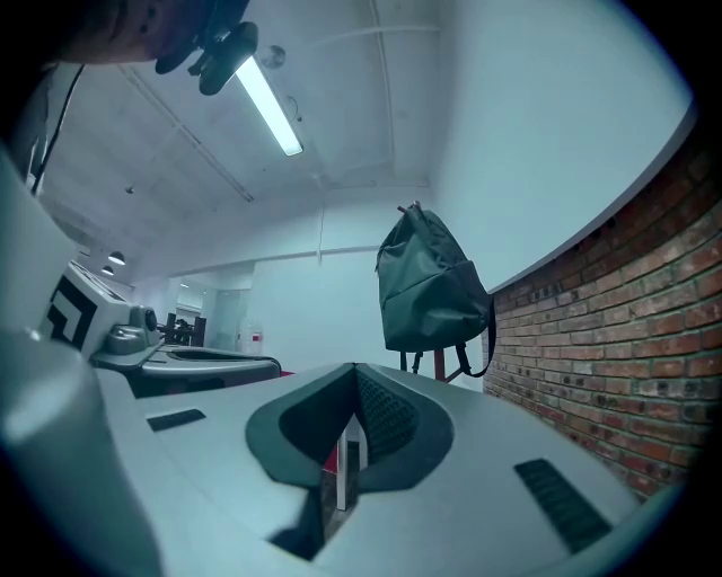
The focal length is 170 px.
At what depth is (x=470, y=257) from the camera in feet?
3.914

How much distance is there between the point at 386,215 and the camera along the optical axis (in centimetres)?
190.7

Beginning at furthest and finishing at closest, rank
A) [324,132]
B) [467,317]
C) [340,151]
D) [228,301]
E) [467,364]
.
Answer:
[228,301], [340,151], [324,132], [467,364], [467,317]

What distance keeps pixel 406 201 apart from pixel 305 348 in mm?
2038

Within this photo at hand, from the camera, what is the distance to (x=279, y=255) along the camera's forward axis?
1999 mm

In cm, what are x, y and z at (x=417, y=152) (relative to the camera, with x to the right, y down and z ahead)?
(65.7, -149.9, 159.8)

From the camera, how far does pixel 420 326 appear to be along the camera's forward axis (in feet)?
1.293

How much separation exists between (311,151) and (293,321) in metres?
2.052

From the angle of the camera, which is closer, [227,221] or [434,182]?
[434,182]

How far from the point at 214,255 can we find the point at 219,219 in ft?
2.553

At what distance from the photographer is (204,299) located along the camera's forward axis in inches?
96.72

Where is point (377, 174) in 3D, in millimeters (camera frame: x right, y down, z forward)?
(234, -1484, 2048)

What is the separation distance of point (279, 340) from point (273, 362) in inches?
72.92

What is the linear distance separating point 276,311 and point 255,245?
1042mm

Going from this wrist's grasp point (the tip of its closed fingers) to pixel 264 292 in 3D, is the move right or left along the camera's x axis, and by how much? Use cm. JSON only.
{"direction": "left", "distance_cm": 114.5}

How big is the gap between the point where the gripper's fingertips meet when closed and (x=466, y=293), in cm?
34.1

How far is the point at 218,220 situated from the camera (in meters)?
2.465

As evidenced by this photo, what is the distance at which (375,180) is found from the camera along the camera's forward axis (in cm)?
207.0

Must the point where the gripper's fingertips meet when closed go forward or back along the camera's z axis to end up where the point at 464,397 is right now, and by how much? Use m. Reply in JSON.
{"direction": "back", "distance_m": 0.046}

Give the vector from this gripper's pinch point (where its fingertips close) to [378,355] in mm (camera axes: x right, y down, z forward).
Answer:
(180, 605, 1413)

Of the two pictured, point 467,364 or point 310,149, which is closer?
point 467,364

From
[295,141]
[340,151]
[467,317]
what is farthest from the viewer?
[340,151]

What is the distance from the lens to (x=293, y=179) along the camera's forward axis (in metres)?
2.225

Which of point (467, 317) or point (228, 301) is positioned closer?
point (467, 317)

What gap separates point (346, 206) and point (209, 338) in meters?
2.980

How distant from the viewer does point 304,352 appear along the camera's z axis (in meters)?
1.631

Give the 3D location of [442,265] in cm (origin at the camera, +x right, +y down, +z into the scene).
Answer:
(19.4, -4.6, 37.7)
